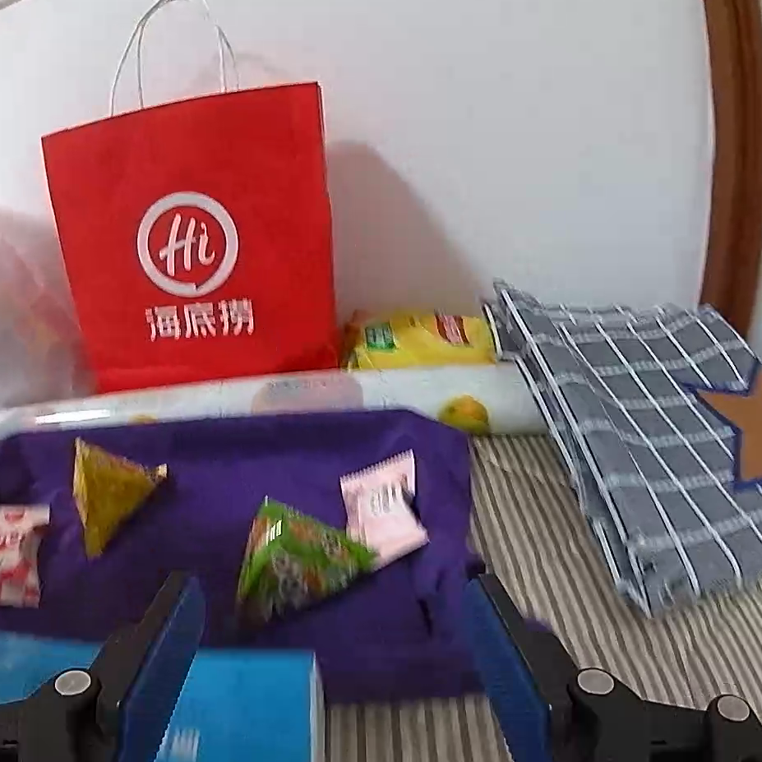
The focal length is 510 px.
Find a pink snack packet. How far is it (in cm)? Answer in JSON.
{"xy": [376, 496], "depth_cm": 30.0}
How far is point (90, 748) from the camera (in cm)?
6.2
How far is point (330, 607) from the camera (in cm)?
25.9
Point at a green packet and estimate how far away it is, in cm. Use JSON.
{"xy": [298, 562], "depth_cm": 24.1}
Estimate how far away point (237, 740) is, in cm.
14.8
